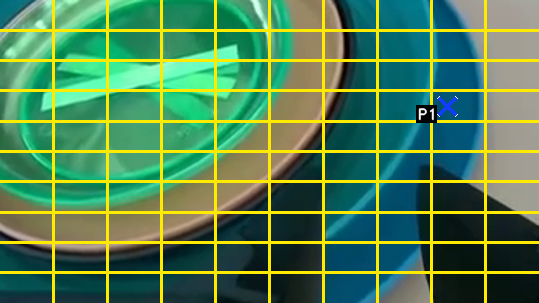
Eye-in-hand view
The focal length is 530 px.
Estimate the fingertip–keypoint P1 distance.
about 0.138 meters
